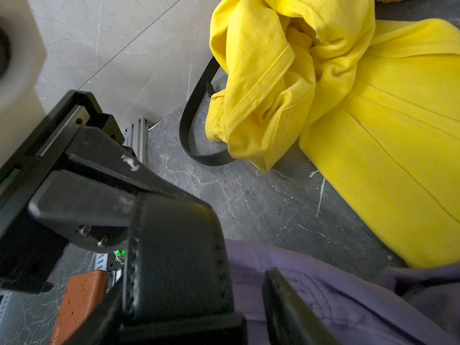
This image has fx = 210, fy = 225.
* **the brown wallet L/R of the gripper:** Left
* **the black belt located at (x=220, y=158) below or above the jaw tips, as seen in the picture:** Above
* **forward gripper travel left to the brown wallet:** 18.0 cm
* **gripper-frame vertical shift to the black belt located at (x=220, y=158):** Down by 9.0 cm
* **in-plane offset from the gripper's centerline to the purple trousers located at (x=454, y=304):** Right by 19.8 cm / down by 8.6 cm
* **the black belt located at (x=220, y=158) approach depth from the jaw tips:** 28.3 cm
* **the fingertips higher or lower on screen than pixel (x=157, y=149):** Lower
